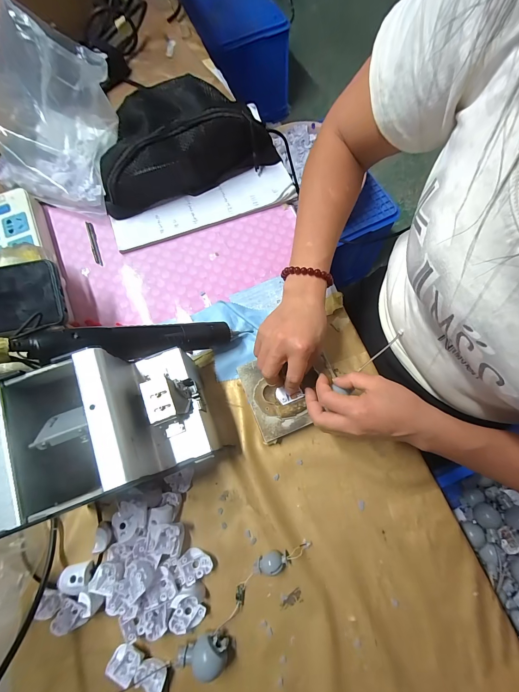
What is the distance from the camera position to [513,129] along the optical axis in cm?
16.5

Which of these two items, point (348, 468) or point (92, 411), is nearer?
point (92, 411)

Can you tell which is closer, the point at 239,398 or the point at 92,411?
the point at 92,411

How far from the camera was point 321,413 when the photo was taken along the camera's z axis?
30.1 centimetres

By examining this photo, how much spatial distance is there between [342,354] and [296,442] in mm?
139

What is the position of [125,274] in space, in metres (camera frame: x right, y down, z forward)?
(-0.204, -0.108, 0.470)

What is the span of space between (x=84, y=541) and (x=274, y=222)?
52.2 cm

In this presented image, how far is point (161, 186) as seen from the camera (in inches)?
18.96

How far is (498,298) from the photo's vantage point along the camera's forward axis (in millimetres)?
183

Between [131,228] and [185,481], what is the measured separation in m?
0.397

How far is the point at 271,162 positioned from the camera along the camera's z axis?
1.672 feet

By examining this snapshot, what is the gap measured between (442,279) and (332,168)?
199mm

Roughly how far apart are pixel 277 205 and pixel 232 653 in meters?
0.605

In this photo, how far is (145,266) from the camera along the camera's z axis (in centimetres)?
47.3

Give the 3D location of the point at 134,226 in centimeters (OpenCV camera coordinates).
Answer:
(-19.7, -18.9, 49.3)

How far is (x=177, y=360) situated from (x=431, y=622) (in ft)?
1.391

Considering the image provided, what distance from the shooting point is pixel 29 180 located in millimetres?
518

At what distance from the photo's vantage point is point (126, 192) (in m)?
0.474

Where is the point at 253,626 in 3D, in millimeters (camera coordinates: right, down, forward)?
(-5, 326, 315)

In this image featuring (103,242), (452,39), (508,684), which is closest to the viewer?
(452,39)

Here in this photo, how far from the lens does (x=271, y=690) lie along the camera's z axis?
0.967 feet

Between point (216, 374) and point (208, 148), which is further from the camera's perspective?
point (208, 148)

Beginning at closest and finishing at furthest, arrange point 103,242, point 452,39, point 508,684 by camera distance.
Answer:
point 452,39 → point 508,684 → point 103,242
